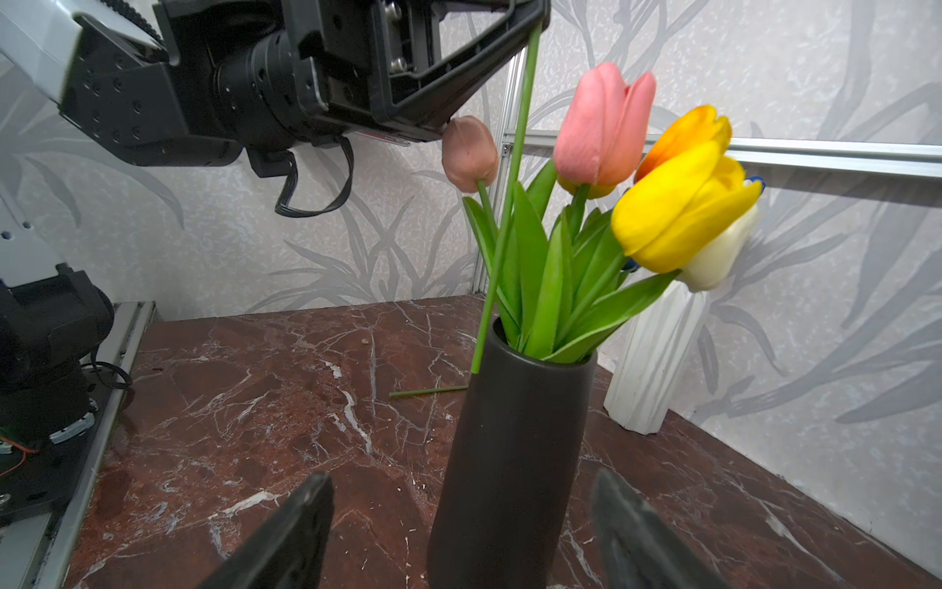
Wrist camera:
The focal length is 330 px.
sideways offset the black vase at pixel <521, 424> vs gripper
1.5 inches right.

how far left-right is the white tulip at pixel <708, 268> relative to the hand
4.3 inches right.

Which way is the stem at pixel <537, 29>, left or right of the gripper jaws?
Right.

From the fingertips, how far forward (along the gripper axis) is the stem at pixel <537, 29>?
About 4.6 inches.

